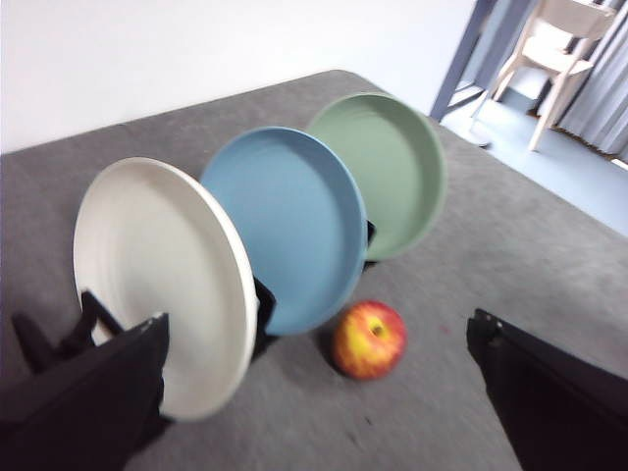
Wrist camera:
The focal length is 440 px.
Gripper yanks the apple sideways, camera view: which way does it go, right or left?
left
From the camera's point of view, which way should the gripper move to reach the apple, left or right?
right
